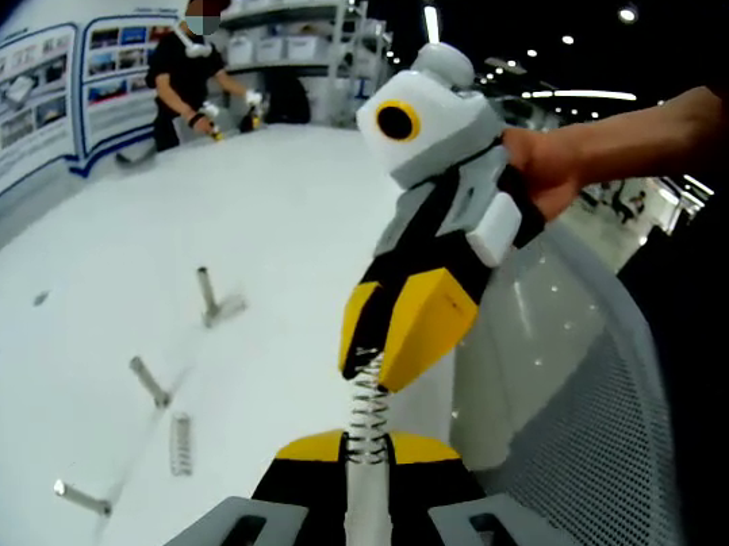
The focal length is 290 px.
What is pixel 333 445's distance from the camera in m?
0.09

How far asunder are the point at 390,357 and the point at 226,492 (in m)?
0.17

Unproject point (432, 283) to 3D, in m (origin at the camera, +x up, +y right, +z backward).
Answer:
(-0.004, 0.025, -0.105)

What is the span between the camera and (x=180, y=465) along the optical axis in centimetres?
14.7

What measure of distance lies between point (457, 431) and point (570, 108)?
6750mm

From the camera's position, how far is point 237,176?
26.13 inches

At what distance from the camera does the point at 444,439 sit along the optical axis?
20.4 cm

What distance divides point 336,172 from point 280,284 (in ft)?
1.66

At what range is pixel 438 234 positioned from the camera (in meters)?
0.13

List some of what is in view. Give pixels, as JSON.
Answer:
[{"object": "spring", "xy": [365, 404]}]

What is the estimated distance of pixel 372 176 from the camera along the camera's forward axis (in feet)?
2.50

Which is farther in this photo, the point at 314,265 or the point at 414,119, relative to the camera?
the point at 314,265

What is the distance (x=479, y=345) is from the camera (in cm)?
30.1

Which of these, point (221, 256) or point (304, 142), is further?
point (304, 142)

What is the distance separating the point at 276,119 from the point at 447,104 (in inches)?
93.19

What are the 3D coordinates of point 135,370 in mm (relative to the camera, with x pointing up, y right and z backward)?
(-68, -168, -152)

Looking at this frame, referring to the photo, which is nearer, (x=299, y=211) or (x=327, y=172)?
(x=299, y=211)

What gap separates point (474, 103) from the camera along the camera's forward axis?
0.13 m
